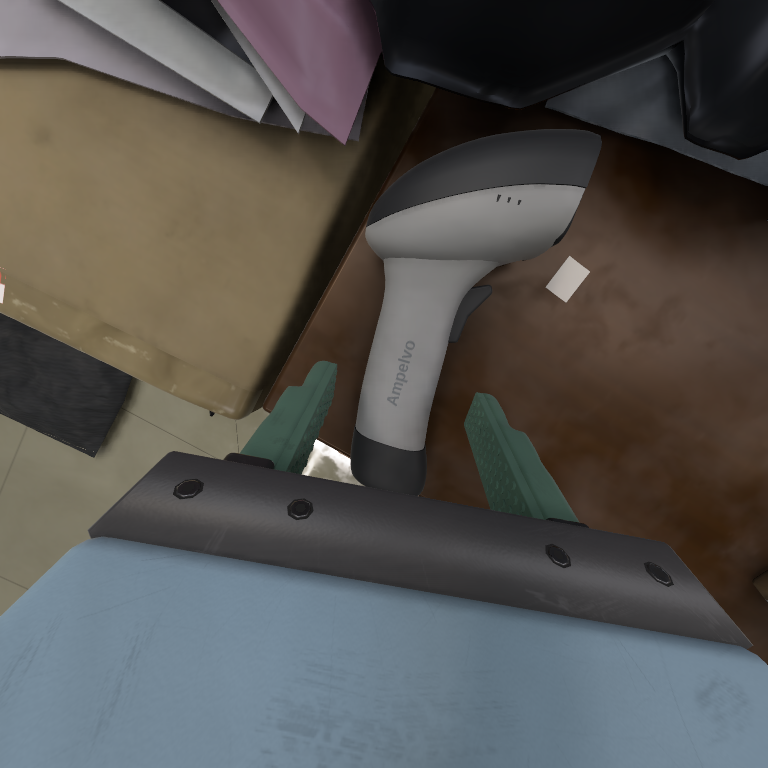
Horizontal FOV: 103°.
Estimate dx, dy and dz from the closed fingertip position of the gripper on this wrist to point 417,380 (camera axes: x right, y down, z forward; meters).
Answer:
(0.008, -0.007, 0.003)

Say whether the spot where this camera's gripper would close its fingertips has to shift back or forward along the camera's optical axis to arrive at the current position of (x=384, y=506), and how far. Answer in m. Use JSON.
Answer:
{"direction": "back", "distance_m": 0.091}

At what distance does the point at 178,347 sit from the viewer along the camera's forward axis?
0.19 meters

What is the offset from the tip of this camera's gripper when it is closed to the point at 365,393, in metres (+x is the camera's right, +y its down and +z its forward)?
(-0.020, 0.000, 0.011)

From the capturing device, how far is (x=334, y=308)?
186 mm

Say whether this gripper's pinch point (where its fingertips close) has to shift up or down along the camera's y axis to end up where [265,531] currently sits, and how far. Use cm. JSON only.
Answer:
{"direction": "down", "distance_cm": 2.0}

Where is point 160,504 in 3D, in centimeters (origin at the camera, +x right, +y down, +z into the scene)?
(-3.8, 2.1, 5.2)

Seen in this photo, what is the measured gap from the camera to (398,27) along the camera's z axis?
0.379ft

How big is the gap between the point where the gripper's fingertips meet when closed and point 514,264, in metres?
0.11

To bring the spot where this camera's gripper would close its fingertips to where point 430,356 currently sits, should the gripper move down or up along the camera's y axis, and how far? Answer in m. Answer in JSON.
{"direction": "up", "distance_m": 0.019}

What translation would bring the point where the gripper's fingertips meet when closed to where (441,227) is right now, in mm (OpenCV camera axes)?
(14, -70, -27)

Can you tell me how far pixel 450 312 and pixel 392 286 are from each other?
1.22 inches

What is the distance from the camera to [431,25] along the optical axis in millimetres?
117

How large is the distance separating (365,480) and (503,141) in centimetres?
16.6

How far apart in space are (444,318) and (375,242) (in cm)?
4.8

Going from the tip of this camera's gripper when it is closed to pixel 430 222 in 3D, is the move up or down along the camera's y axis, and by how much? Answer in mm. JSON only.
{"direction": "up", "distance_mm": 72}

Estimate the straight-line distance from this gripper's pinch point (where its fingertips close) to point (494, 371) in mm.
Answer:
75

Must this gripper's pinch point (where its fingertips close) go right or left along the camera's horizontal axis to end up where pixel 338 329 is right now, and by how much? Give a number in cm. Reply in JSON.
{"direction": "left", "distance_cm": 3.8}

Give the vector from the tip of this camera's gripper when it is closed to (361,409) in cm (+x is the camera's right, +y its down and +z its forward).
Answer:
(-2.2, 0.9, 1.4)

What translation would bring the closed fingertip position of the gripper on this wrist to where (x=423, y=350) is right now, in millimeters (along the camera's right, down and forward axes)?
(10, -22, -1)
